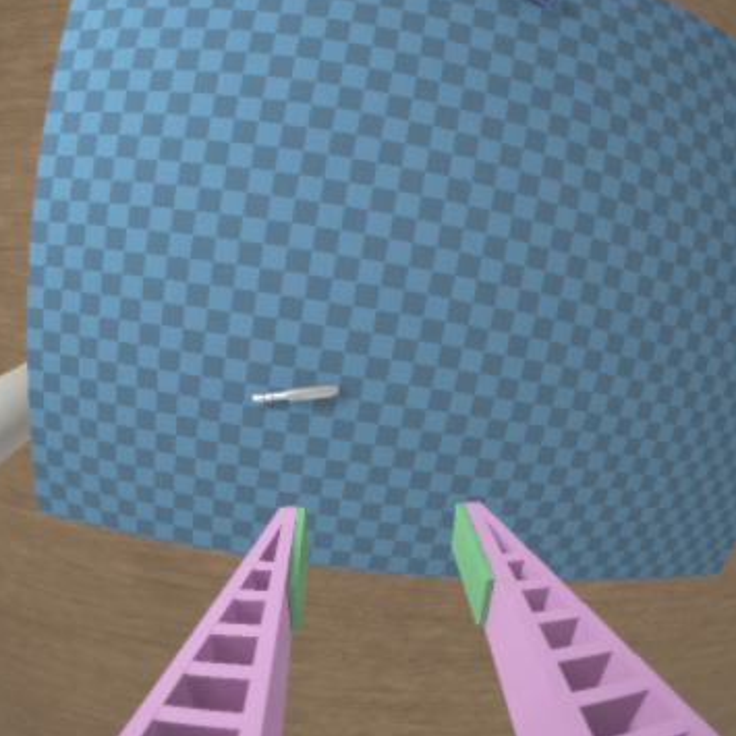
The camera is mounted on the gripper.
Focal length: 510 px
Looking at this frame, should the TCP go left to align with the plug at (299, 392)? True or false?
true
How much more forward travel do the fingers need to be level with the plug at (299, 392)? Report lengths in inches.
10.7 in
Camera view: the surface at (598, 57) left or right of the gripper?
right
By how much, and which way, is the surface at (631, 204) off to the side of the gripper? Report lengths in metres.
right by 0.244 m
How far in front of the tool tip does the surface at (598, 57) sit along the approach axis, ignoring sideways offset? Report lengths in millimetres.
286 mm
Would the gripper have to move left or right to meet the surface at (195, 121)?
left
